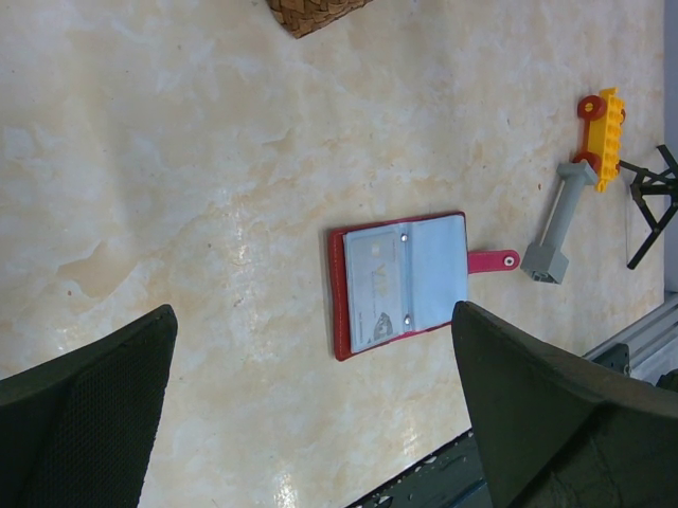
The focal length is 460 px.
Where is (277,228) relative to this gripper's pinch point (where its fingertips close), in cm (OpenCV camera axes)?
(-3.7, -3.8, 17.7)

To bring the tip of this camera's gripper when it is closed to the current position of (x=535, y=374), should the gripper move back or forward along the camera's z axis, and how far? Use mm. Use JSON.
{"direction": "back", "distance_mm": 55}

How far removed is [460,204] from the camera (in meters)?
0.44

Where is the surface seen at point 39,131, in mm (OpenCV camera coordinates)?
(-161, -66, 237)

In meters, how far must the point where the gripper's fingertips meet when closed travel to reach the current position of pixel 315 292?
0.20

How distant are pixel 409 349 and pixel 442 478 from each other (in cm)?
14.6

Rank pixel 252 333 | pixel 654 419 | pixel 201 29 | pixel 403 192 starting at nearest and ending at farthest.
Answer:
pixel 654 419, pixel 201 29, pixel 252 333, pixel 403 192

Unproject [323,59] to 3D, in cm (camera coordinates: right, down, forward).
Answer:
(-1.2, -14.4, 33.8)

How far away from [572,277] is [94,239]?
532 mm

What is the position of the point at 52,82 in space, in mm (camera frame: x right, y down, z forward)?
(-155, -93, 238)

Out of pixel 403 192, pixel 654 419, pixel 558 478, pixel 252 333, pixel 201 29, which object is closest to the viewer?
pixel 654 419

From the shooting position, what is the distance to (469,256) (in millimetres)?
442

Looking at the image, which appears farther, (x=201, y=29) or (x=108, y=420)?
(x=201, y=29)

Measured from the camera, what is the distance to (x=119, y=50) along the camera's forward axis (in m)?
0.26

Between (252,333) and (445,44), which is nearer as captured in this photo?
(252,333)

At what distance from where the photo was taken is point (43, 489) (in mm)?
73

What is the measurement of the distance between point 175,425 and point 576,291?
49.7 centimetres

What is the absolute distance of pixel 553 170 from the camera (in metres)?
0.53

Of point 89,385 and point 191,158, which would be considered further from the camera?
point 191,158

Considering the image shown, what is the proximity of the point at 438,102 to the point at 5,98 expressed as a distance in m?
0.32

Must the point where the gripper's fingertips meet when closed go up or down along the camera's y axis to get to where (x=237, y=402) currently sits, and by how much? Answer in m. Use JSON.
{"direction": "down", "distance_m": 0.086}

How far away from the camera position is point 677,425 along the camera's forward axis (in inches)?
2.30

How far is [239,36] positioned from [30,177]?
6.16 inches

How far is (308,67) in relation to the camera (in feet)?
1.09

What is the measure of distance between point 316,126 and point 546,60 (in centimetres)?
31.3

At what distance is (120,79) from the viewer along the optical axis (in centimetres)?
25.8

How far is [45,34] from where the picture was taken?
23.5 cm
